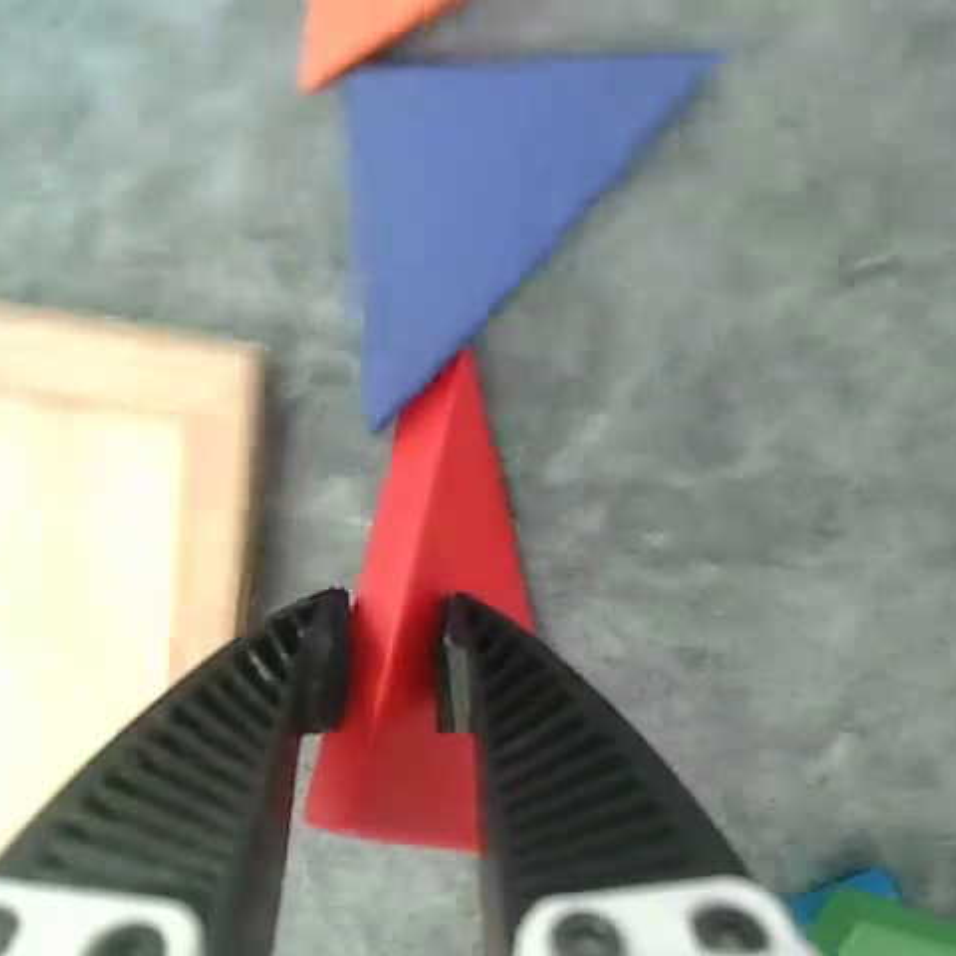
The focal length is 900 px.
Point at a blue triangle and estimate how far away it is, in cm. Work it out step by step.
Location: (475, 180)
Endpoints: (357, 68), (551, 249)
Size in pixels = √((551 − 357)² + (249 − 68)²) = 265 px
True size ≈ 3.4 cm
Distance from the camera = focal length × true size / size in pixels = 900 × 3.4 / 265 = 11.5 cm
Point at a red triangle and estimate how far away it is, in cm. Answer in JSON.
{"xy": [421, 518], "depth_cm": 12.0}
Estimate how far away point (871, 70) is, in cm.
11.8
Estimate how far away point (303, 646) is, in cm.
10.9
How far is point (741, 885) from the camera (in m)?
0.077
